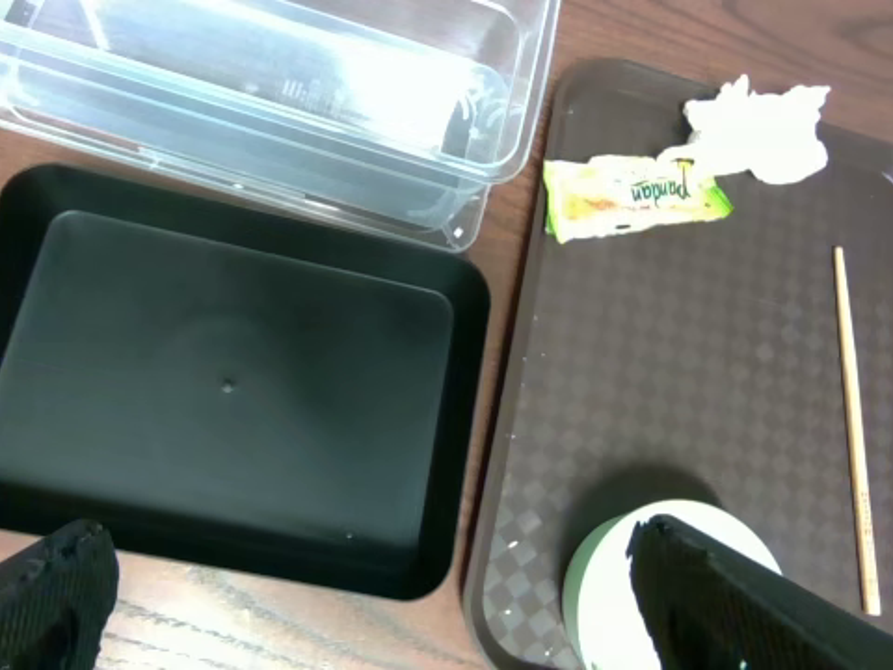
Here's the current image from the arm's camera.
Splitting the image down the middle, would the right piece hold more or less of the brown serving tray near [672, 397] than the left piece?
Answer: more
If the robot turns its camera a little to the right, does the black tray near [201, 391] move toward the middle of the view?
Answer: no
